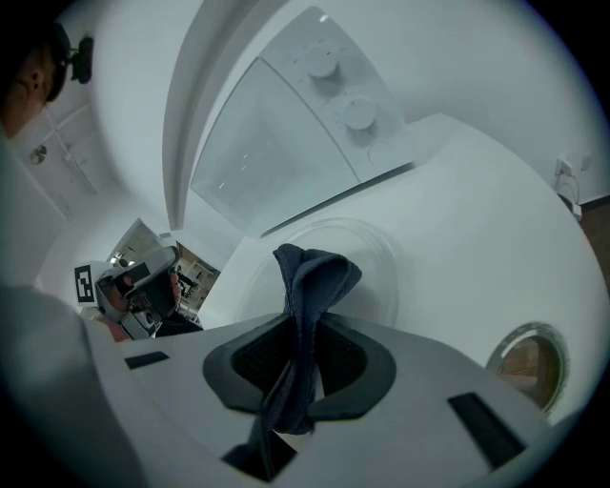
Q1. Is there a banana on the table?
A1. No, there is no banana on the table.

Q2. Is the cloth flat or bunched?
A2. Bunched

Q3. Estimate the camera's range to the spot at pixel (331, 137). Tell me briefly.
A3. 0.174 metres or so.

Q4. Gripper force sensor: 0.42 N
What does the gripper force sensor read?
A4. The gripper force sensor reads 0.42 N.

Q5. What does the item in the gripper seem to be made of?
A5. Soft fabric

Q6. Which sits further from the lens, the spot at pixel (340, 205) or the spot at pixel (180, 151)? Answer in a sentence.
A6. That's the spot at pixel (180, 151).

Q7. Which is the more distant of the dark cloth at pixel (310, 285) and the spot at pixel (391, 282)? Tell me briefly.
A7. The spot at pixel (391, 282), by depth.

